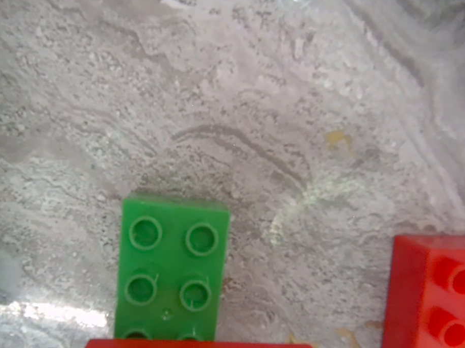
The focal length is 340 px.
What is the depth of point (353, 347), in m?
0.131
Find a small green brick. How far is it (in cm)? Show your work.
Location: (172, 233)
Edge pixels: (118, 265), (222, 272)
Size in pixels = √((222 - 118)² + (272 - 265)²) = 104 px
Actual size ≈ 3.1 cm
Depth = focal length · actual size / size in pixels = 340 · 3.1 / 104 = 10.1 cm
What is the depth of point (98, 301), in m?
0.125
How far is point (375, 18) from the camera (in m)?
0.110
